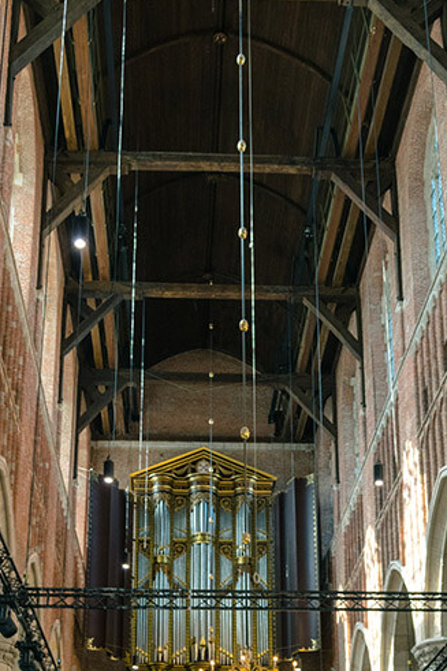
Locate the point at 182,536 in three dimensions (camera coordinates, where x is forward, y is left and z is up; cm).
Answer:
(3330, 119, -582)

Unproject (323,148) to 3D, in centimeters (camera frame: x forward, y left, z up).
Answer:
(2553, -217, 405)

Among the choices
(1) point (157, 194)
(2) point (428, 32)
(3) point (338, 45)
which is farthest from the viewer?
(1) point (157, 194)

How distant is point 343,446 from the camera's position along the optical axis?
104ft

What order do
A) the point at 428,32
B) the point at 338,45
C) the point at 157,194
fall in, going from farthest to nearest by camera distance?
the point at 157,194 > the point at 338,45 > the point at 428,32

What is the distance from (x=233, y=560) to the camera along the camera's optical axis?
32.6m

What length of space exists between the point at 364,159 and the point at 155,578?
14.0 metres

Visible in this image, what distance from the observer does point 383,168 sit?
82.4ft

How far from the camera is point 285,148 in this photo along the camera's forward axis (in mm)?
28358

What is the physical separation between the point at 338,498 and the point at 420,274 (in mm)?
10880

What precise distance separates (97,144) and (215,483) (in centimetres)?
1228

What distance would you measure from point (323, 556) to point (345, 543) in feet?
15.2

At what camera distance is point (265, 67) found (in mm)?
26437

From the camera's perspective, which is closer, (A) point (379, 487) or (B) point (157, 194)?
(A) point (379, 487)

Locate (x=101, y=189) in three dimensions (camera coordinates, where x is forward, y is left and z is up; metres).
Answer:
(25.22, 2.60, 3.11)

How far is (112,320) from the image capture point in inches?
1218

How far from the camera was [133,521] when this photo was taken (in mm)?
33613

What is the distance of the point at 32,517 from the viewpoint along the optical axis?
2242cm

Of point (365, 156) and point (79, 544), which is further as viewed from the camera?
point (79, 544)

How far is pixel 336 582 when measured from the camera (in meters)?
31.3

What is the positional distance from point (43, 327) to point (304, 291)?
8.09 metres

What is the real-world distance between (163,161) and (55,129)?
2493mm

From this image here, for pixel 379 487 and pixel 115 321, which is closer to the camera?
pixel 379 487
